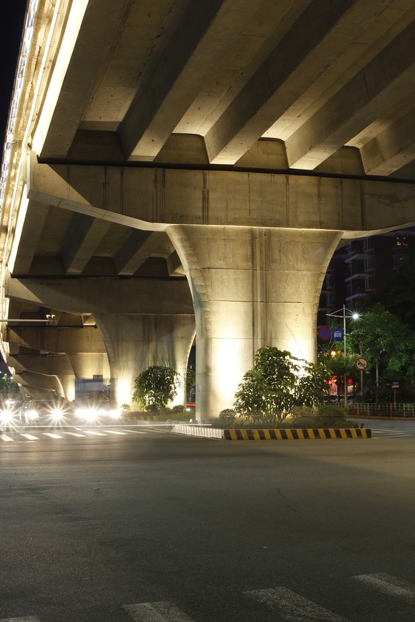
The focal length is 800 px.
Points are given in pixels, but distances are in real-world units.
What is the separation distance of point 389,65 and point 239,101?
16.1 feet

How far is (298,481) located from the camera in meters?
13.4

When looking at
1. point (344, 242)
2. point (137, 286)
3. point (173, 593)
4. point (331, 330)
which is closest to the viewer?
point (173, 593)

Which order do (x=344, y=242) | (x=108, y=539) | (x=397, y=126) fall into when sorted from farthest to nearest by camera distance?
1. (x=344, y=242)
2. (x=397, y=126)
3. (x=108, y=539)

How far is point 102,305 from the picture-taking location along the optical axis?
48.3 m

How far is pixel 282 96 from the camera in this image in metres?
22.5

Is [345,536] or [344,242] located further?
[344,242]

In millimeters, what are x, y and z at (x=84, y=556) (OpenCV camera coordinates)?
(-1166, 2313, 7476)

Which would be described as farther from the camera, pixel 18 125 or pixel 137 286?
pixel 137 286

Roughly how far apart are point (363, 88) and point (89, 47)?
803cm

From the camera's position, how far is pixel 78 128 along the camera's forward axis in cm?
2649

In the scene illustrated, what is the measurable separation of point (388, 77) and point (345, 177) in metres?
8.35

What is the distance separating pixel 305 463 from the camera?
1677cm

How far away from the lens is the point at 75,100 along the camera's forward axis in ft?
71.6

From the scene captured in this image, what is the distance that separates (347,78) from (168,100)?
16.9ft

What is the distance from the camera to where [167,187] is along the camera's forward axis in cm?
2772

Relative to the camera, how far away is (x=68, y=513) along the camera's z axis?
33.1 feet

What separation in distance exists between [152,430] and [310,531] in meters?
25.1

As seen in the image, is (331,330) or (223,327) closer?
(223,327)

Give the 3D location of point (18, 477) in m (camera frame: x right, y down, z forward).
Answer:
(-3.48, 3.06, 14.62)

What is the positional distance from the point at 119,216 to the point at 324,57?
9868 mm

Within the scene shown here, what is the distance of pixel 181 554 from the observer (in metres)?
7.56

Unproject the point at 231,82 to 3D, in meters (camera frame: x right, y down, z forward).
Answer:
(0.68, -6.57, 23.39)
